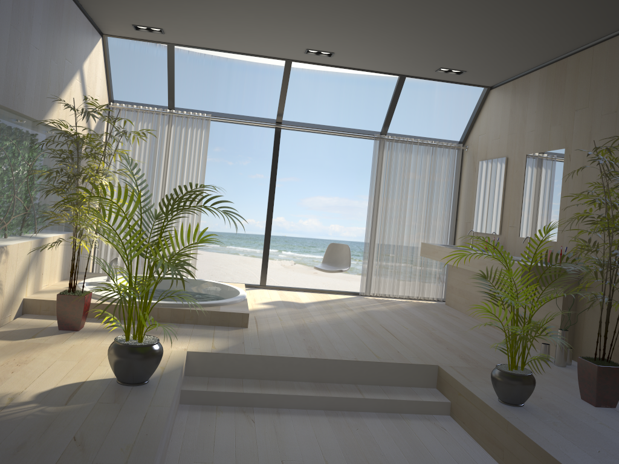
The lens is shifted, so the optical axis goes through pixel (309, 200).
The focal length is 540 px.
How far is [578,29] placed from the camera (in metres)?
4.43

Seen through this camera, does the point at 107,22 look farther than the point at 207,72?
No

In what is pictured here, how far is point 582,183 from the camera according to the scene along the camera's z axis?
4644 millimetres

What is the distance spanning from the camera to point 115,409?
8.54 feet

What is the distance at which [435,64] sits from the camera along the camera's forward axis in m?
5.82

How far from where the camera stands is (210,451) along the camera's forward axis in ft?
9.29

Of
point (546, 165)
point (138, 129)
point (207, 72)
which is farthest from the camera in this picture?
point (207, 72)

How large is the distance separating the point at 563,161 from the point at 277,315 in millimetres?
3061

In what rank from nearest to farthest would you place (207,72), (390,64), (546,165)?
(546,165), (390,64), (207,72)

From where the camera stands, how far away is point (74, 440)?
7.40 feet

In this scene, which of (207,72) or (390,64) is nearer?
(390,64)

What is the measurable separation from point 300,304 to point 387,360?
80.6 inches

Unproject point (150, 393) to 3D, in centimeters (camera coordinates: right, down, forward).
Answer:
(-85, 104, 286)

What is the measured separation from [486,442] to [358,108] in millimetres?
14704

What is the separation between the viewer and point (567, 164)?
4883mm

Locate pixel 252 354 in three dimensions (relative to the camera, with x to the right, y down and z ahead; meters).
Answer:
(-0.40, 1.09, 3.79)

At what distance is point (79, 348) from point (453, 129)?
14964 mm

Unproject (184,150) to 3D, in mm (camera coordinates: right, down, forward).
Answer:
(-1534, -602, 6546)

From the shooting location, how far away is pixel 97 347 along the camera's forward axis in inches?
141

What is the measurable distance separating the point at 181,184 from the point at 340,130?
6.94 ft

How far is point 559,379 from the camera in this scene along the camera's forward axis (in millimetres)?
3900

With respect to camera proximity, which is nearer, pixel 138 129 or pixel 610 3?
pixel 610 3

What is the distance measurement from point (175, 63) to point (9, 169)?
1305cm
